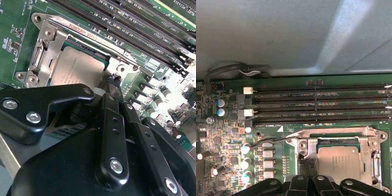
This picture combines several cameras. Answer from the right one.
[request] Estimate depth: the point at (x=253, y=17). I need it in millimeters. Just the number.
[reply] 61
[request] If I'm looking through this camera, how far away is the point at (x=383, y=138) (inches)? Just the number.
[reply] 6.3
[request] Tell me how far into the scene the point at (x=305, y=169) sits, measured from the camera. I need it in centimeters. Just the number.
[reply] 13.1
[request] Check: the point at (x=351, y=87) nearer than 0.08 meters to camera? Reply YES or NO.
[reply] NO
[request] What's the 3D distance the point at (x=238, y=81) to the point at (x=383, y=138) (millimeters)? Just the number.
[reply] 159
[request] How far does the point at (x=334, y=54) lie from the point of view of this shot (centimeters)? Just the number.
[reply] 9.9
